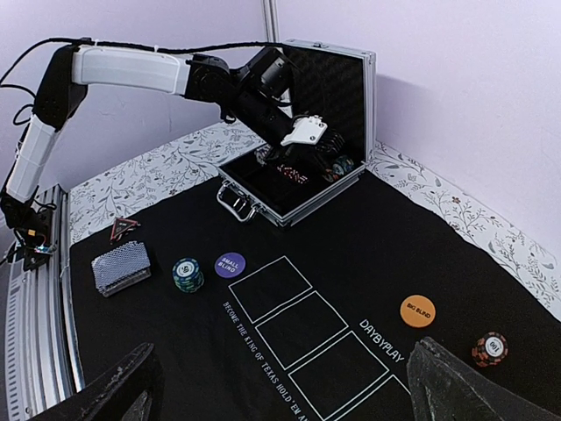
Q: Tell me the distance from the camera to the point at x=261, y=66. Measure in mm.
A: 405 mm, roughly.
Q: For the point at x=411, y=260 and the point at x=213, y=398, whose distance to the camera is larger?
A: That would be the point at x=411, y=260.
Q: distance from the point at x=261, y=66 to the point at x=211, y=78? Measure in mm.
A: Roughly 76 mm.
